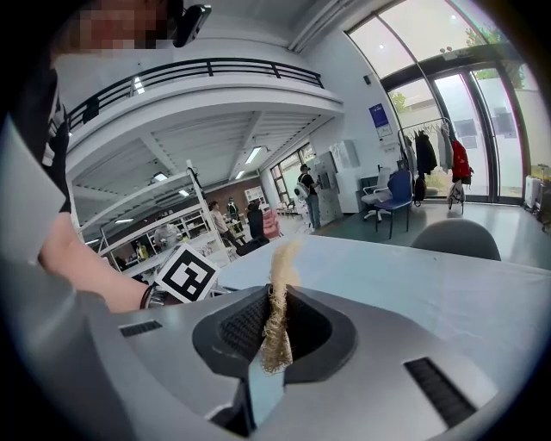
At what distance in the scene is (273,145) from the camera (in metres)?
4.020

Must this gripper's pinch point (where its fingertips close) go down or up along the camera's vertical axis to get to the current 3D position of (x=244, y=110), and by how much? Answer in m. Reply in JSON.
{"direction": "up", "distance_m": 1.761}

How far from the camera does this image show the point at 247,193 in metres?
4.691

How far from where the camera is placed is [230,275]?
52.9cm

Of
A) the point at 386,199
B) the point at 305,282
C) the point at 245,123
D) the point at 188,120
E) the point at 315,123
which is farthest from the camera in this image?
the point at 315,123

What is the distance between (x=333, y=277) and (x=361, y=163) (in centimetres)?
323.6

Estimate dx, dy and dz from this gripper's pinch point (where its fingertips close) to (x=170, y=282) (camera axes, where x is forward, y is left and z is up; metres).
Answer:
(0.023, 0.133, -0.026)

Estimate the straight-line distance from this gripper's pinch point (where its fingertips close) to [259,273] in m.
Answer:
0.402

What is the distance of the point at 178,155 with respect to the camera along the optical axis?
2.362 m

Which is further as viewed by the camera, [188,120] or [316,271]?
[188,120]

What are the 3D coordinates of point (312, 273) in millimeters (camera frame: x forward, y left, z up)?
(374, -105, -160)

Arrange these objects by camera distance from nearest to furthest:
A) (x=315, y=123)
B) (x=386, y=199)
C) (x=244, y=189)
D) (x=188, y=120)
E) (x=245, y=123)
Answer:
(x=188, y=120)
(x=386, y=199)
(x=245, y=123)
(x=315, y=123)
(x=244, y=189)

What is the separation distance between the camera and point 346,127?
2.490 m

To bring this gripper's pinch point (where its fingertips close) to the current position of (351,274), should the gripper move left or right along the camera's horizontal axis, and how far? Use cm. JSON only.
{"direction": "right", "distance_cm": 20.4}

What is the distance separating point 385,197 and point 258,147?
9.766 ft

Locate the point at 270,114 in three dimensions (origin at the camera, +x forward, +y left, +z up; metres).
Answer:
(2.252, 0.164, 2.232)

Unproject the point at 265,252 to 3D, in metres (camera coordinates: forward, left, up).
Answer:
(0.636, 0.065, -0.159)

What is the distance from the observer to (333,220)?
10.246ft

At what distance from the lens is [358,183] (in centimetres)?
250.7

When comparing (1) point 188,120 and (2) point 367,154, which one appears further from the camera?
(2) point 367,154

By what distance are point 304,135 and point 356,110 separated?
1.728 metres

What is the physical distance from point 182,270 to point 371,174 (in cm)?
339.7

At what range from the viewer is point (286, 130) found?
3.256 metres

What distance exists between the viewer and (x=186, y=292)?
135 millimetres

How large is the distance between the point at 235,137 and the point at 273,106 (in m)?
1.400

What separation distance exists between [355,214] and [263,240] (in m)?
2.081

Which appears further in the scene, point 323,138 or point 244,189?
point 244,189
